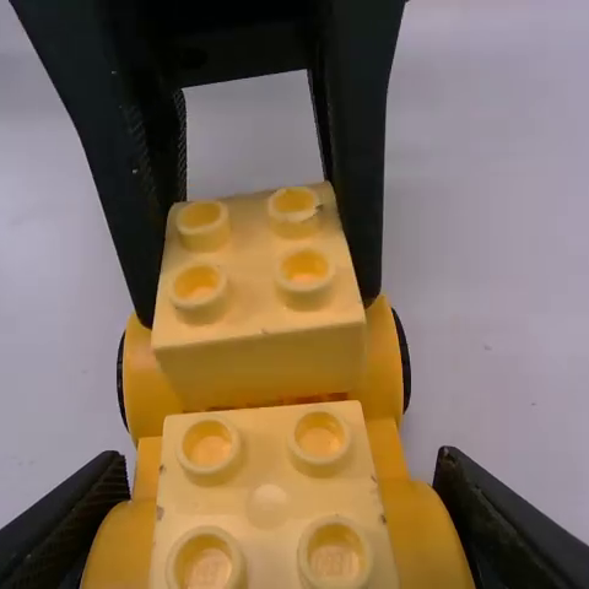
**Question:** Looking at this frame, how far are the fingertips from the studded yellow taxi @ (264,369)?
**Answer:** The straight-line distance between the gripper tips and the studded yellow taxi @ (264,369) is 0.029 meters.

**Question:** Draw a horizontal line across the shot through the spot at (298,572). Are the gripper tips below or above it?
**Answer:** The gripper tips appear above the spot at (298,572) in the shot.

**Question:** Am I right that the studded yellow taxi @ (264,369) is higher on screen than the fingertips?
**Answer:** Yes.

